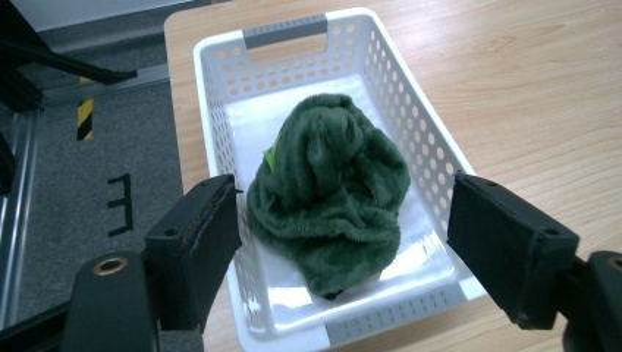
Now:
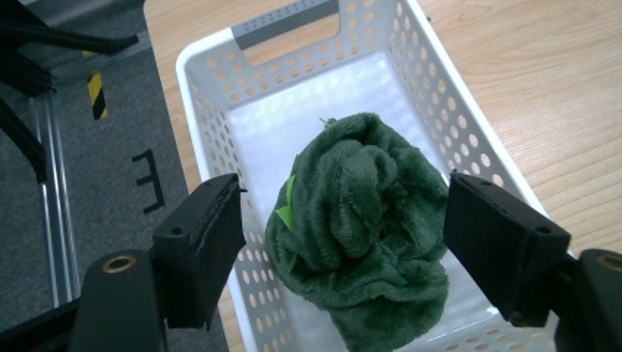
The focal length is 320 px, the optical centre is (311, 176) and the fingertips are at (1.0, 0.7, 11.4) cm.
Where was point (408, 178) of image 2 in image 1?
[371, 148]
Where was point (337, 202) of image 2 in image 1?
[314, 136]
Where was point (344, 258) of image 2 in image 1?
[314, 194]
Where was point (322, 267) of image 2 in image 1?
[295, 203]
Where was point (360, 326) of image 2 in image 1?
[323, 264]
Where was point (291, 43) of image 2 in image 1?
[286, 55]
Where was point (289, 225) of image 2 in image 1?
[272, 166]
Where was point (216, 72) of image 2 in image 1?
[223, 64]
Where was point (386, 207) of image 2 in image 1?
[353, 171]
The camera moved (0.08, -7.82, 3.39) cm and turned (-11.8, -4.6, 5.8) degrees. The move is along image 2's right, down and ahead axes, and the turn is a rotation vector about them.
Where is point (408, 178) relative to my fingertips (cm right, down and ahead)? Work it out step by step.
Same point in image 1: (371, 148)
Lens distortion: small
Without the rotation = (371, 148) rotated by (11.8, 4.6, -5.8) degrees = (394, 70)
Parallax in y = 70 − 178 = -108 px
Pixels from centre = 70 − 176 = -106 px
Depth = (focal length × move down − pixels from centre × move ahead) / parallax = (320 × (-7.82) − (-106) × 3.39) / (-108) = (-2502.4 − (-359.34)) / (-108) = -2143.06 / (-108) = 19.8 cm
Right of the camera = (x − centre x) × depth / focal length = (408 − 311) × 19.8 / 320 = 6.0 cm
Down from the camera = (y − centre y) × depth / focal length = (178 − 176) × 19.8 / 320 = 0.1 cm
From the fingertips = (right, down, depth) − fingertips = (6.0, 0.1, 19.8) − (1.0, 0.7, 11.4) = (5.0, -0.6, 8.4) cm
Is that point where the fingertips would close? no
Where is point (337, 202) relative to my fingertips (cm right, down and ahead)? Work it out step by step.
Same point in image 1: (314, 136)
Lens distortion: small
Without the rotation = (314, 136) rotated by (11.8, 4.6, -5.8) degrees = (333, 65)
Parallax in y = 65 − 202 = -137 px
Pixels from centre = 65 − 176 = -111 px
Depth = (focal length × move down − pixels from centre × move ahead) / parallax = (320 × (-7.82) − (-111) × 3.39) / (-137) = (-2502.4 − (-376.29)) / (-137) = -2126.11 / (-137) = 15.5 cm
Right of the camera = (x − centre x) × depth / focal length = (337 − 311) × 15.5 / 320 = 1.3 cm
Down from the camera = (y − centre y) × depth / focal length = (202 − 176) × 15.5 / 320 = 1.3 cm
From the fingertips = (right, down, depth) − fingertips = (1.3, 1.3, 15.5) − (1.0, 0.7, 11.4) = (0.3, 0.6, 4.1) cm
Is that point where the fingertips would close? no
